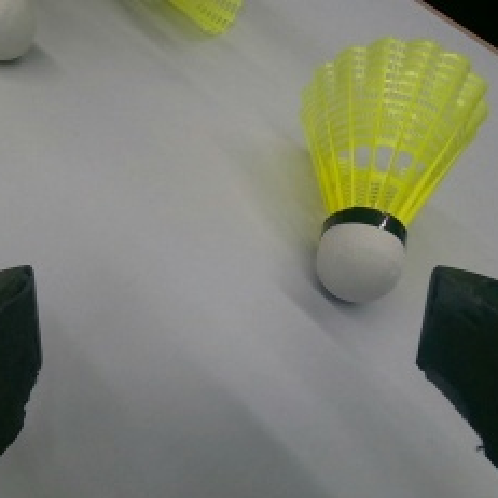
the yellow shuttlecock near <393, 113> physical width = 2 in
